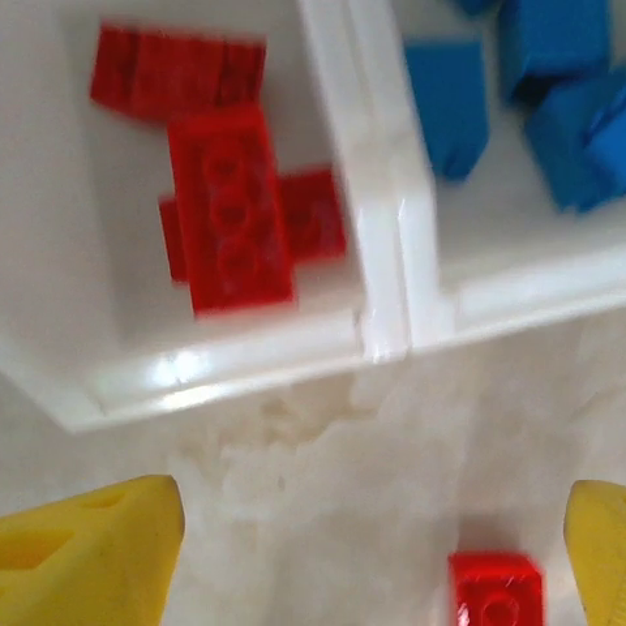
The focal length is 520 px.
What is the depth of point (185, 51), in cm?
18.9
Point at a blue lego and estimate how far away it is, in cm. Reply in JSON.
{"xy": [446, 71], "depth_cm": 17.7}
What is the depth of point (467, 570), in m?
0.184
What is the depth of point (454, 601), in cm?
18.4
